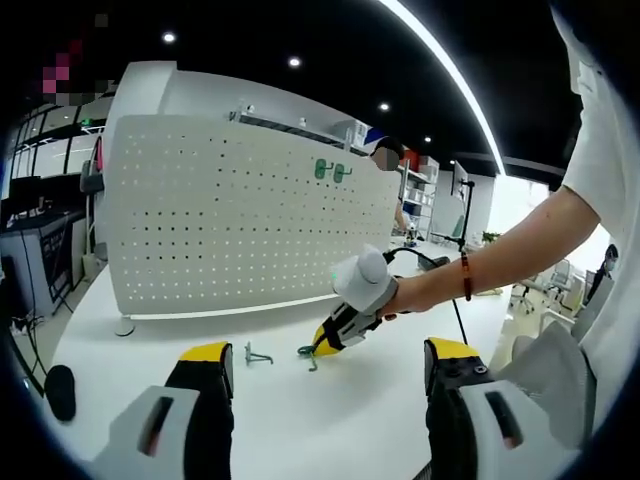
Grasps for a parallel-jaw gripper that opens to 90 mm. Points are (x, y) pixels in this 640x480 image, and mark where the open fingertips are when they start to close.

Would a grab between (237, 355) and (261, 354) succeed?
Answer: Yes

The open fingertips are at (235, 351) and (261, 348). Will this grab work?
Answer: Yes

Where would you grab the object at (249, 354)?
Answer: [[239, 354], [260, 355]]

